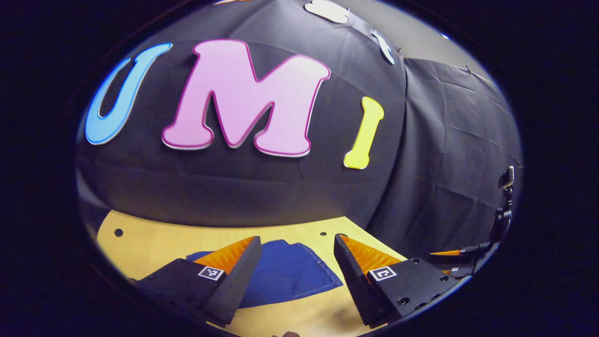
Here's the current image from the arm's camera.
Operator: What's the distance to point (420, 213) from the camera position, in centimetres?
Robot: It's about 58.5 cm away.
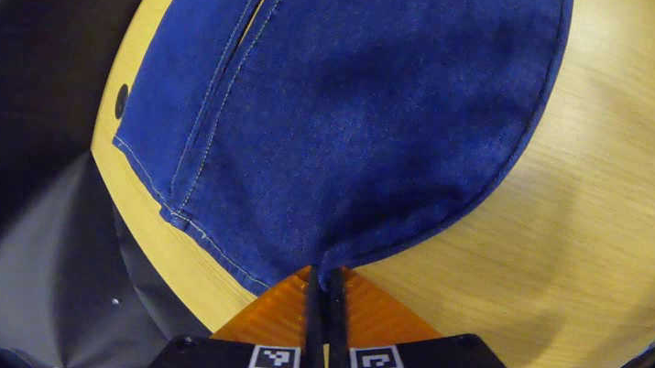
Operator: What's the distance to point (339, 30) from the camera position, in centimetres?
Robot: It's about 13.6 cm away.
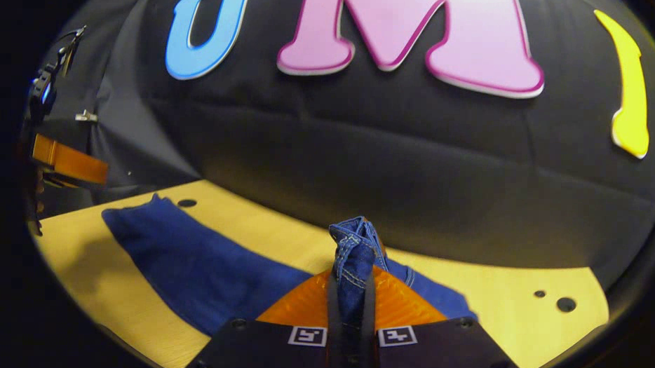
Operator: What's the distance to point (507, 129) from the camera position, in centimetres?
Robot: It's about 21.2 cm away.
